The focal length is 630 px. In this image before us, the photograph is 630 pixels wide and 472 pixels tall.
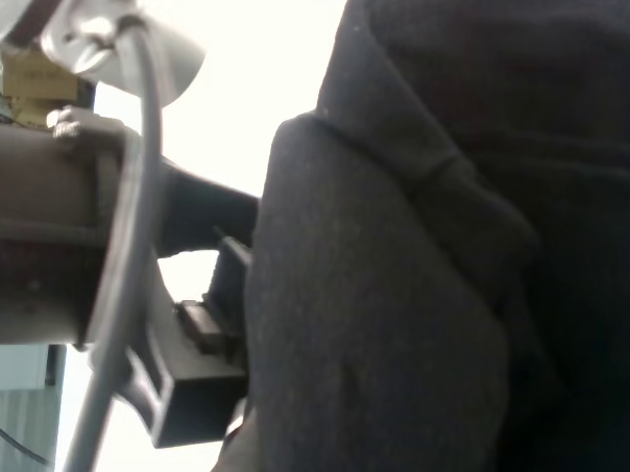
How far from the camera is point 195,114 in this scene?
383 mm

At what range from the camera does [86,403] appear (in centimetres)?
10.6

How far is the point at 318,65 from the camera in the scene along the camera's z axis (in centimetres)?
27.3

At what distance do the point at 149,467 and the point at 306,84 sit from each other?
0.924ft

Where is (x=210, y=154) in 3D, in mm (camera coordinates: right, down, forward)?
(-60, -47, 363)

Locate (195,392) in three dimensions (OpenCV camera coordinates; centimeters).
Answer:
(-2.5, 3.3, 13.1)

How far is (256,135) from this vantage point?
12.43 inches

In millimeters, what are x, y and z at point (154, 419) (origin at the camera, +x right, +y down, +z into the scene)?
(-33, 38, 132)

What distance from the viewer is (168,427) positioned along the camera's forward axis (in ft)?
0.429

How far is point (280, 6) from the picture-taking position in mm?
303

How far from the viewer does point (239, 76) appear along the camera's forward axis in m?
0.335

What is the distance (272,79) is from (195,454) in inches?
8.37

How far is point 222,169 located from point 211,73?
62 mm

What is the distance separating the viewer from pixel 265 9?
31.4 centimetres

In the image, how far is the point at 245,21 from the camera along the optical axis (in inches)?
13.08
